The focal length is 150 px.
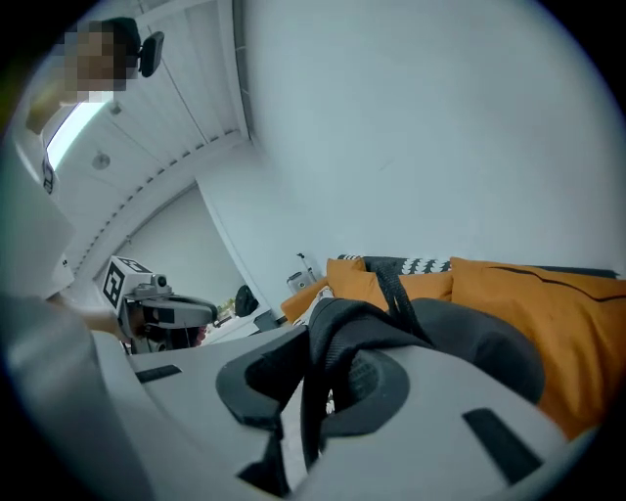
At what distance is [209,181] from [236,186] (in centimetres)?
48.8

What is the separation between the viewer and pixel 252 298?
2144 millimetres

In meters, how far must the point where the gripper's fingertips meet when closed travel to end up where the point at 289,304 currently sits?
1.271

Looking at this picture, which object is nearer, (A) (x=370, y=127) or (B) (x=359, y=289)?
(A) (x=370, y=127)

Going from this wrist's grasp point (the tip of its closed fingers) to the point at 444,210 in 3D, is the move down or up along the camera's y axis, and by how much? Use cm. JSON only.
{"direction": "up", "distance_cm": 18.2}

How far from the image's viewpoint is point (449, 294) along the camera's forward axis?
301 millimetres

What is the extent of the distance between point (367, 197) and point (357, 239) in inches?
13.34

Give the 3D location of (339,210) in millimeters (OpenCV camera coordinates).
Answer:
(178, -275, 995)

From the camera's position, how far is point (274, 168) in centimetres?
194.5

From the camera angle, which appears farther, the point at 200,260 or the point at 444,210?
the point at 200,260

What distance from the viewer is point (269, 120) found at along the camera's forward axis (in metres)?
1.229

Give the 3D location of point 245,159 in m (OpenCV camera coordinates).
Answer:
(-1.137, -1.496, 2.095)

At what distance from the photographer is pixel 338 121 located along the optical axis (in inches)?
22.23

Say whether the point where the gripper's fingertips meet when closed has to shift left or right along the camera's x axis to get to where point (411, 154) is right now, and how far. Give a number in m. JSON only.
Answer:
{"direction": "right", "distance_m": 0.327}

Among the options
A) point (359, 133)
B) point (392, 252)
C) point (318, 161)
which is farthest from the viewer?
point (318, 161)

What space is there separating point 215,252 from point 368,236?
241.3cm

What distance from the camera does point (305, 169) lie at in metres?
1.130

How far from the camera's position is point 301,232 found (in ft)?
7.309

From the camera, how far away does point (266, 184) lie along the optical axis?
215.5 centimetres

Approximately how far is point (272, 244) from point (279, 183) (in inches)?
35.84

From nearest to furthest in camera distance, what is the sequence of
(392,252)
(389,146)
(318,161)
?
1. (389,146)
2. (392,252)
3. (318,161)

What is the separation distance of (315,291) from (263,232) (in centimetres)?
130.8

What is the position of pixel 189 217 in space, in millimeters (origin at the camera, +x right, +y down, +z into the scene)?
(-2193, -580, 2127)

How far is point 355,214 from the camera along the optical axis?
860mm

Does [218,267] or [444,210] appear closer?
[444,210]

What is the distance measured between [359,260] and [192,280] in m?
2.767

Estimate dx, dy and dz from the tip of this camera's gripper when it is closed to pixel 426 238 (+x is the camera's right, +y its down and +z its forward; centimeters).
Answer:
(44.3, -10.1, 38.5)
